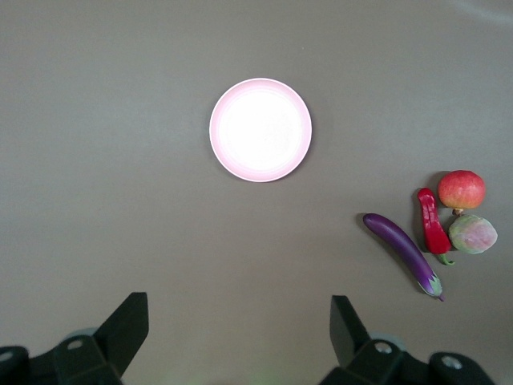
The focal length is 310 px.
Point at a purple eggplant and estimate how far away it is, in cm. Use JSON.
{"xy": [381, 226], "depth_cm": 60.1}
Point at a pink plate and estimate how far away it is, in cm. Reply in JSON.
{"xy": [260, 123], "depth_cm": 61.9}
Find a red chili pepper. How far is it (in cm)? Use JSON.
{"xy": [438, 245], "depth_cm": 60.9}
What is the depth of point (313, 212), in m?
0.65
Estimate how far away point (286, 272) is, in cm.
66.2
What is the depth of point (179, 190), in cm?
64.9
